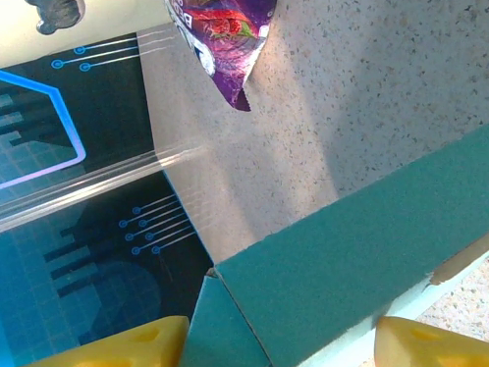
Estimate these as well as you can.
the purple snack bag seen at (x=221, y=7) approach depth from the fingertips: 22 centimeters.
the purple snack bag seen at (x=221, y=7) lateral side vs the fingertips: Left.
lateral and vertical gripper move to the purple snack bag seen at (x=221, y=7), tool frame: 4 centimeters to the left, then 7 centimeters up.
